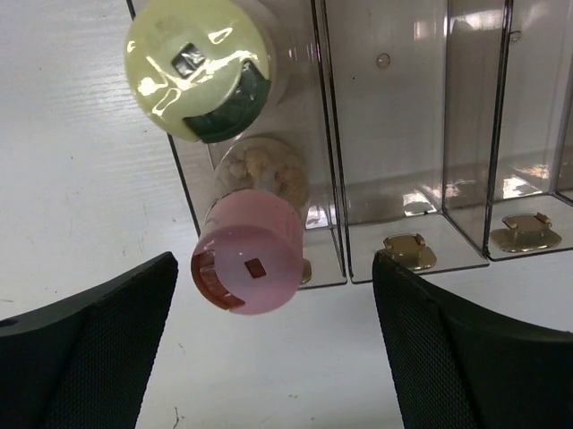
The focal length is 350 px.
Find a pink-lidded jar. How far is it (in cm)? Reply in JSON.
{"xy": [247, 263], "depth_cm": 14.3}
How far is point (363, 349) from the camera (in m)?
0.317
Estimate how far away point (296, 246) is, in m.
0.146
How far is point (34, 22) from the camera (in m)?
0.200
